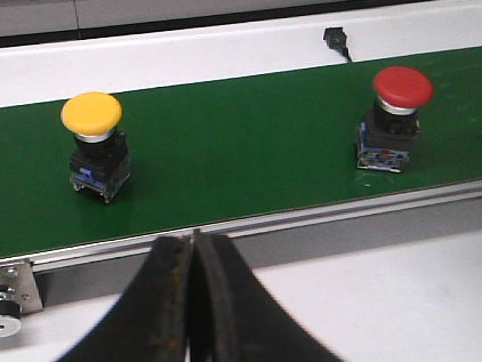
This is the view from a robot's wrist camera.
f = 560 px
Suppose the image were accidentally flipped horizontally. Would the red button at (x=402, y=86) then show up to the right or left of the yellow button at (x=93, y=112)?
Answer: left
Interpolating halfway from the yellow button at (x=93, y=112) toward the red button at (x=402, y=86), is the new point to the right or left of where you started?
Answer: right
